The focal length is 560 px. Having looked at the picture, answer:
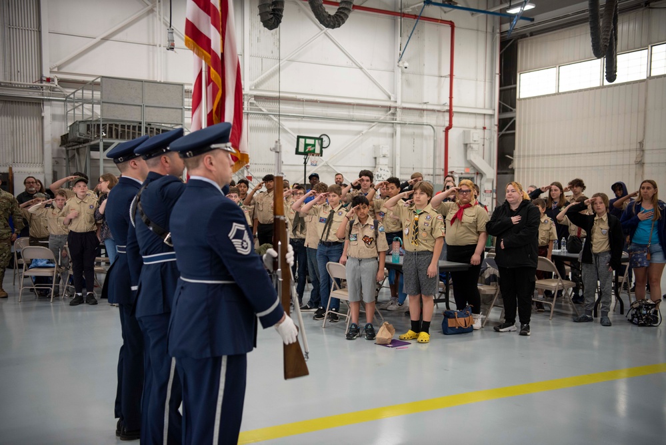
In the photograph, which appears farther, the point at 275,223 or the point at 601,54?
the point at 601,54

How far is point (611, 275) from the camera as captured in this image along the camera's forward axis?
679 cm

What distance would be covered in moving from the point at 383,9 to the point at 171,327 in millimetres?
16420

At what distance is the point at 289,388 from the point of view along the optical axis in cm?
437

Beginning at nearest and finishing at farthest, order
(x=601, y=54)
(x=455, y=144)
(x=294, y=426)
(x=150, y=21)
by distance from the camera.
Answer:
(x=294, y=426)
(x=601, y=54)
(x=150, y=21)
(x=455, y=144)

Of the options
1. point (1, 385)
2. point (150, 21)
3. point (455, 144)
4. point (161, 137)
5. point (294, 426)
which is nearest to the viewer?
point (161, 137)

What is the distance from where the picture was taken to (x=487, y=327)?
6.66m

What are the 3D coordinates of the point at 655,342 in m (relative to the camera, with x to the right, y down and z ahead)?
(3.45, 1.28, 5.95)

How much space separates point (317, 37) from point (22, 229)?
10008mm

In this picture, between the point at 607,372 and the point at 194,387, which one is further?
the point at 607,372

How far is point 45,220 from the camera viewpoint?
29.7 feet

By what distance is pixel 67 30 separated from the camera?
1335 cm

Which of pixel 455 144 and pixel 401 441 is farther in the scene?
pixel 455 144

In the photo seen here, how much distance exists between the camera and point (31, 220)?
9.01 m

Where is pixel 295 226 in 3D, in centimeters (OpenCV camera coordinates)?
(-54, 6, 801)

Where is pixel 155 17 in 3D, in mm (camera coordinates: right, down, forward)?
(-4555, -5275, 14266)

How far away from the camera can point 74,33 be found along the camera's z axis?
13.4m

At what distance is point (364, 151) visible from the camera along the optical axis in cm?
1691

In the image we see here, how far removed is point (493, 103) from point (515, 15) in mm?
2819

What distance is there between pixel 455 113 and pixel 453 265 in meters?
13.1

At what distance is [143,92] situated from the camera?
11.3 m

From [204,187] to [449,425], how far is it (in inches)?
94.0

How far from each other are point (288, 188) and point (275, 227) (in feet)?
22.2
